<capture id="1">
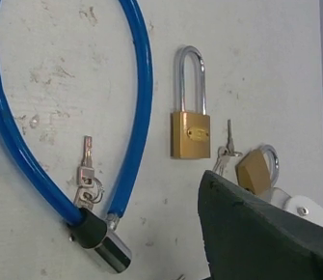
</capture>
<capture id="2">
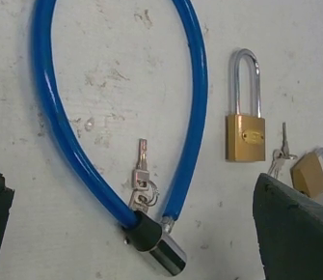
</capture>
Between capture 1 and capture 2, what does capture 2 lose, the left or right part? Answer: Right
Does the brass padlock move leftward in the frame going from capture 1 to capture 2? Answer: No
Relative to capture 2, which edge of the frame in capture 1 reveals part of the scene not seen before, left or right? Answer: Right
